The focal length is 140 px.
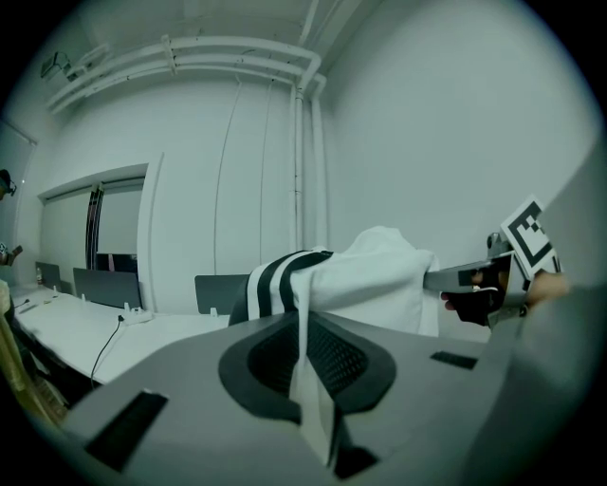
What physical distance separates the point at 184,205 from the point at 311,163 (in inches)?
40.46

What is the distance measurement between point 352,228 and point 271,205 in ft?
2.17

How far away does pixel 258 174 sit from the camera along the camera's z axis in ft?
3.17

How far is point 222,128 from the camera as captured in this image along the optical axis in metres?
0.86

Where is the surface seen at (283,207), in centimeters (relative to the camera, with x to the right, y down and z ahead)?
(-15.4, -25.1, 102.4)

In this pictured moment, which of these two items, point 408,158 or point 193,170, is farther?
point 193,170

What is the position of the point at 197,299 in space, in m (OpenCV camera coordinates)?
(-0.614, 0.335, 0.681)

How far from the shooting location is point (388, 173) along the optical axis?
0.79 m

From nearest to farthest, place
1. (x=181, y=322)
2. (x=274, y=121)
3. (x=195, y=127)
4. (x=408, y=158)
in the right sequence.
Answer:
(x=181, y=322), (x=408, y=158), (x=195, y=127), (x=274, y=121)

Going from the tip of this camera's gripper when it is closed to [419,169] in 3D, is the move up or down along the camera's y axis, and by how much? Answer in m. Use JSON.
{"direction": "up", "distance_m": 0.438}

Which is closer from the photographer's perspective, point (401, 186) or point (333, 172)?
point (401, 186)

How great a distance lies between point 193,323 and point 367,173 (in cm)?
146.4

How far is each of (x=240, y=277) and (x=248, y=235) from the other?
0.960ft

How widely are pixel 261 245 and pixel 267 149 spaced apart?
75.1 cm

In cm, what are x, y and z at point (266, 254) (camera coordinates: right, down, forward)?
(-26.4, 9.2, 96.8)

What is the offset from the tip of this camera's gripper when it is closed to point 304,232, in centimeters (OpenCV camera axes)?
(-0.2, -12.7, 98.4)

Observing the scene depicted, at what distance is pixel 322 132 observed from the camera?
1209 mm

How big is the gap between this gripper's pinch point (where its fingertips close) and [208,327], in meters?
0.78

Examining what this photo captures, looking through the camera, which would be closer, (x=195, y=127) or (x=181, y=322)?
(x=181, y=322)

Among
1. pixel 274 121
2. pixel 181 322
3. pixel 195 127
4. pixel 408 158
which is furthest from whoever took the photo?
pixel 274 121

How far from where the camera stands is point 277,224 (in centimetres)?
100.5

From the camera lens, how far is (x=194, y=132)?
2.558 ft

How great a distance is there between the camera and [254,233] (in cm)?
94.4

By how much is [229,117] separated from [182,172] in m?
0.60

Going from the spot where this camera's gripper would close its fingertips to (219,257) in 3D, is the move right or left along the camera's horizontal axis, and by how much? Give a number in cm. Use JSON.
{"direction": "left", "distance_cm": 56.1}

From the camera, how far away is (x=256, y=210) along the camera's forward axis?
0.95m

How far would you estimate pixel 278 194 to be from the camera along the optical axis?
1.01 metres
